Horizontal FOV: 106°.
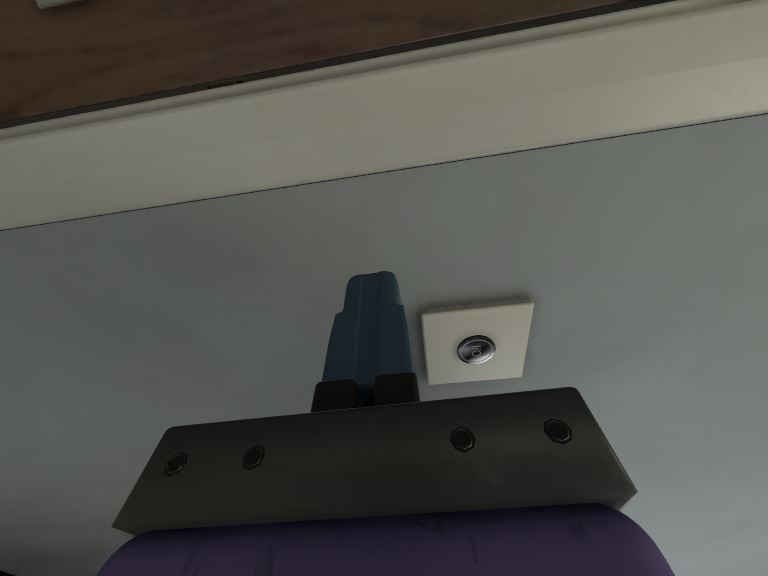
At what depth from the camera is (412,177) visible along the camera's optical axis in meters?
0.180

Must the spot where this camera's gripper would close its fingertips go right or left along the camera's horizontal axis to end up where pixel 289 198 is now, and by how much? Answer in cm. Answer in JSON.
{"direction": "left", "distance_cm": 5.9}

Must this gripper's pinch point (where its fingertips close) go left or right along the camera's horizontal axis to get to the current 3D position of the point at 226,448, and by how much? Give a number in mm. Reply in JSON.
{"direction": "left", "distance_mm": 32}

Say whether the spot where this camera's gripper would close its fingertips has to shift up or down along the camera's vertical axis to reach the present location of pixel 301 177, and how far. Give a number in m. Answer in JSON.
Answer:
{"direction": "up", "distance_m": 0.077}

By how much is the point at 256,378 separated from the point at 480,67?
301 mm

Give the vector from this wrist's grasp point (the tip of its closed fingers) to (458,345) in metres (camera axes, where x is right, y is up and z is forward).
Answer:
(0.065, -0.040, 0.114)

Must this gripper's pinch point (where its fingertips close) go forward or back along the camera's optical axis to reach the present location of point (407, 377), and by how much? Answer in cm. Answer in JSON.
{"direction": "back", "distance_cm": 5.5}

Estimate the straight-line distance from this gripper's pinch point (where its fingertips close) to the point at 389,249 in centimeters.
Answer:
8.5

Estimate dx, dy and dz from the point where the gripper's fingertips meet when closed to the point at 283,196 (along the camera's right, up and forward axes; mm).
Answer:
(-63, 67, 57)

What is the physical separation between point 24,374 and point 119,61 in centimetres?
32.3

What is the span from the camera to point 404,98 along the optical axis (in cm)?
15.9

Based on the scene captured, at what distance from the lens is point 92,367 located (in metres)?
0.282

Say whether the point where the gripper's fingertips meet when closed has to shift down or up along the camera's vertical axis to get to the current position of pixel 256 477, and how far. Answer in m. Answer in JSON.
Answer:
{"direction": "down", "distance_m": 0.029}

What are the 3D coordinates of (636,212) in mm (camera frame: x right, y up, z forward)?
(164, 49, 190)

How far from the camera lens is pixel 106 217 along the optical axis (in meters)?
0.198

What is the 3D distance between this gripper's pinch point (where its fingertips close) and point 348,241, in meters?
0.087

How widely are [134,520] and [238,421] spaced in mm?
23

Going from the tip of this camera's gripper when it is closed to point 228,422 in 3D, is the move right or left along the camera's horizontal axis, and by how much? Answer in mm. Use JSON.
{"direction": "left", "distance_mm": 34}

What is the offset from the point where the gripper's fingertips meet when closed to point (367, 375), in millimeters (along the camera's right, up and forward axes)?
(-2, -16, -50)

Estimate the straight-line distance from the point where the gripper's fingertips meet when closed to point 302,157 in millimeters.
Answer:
108
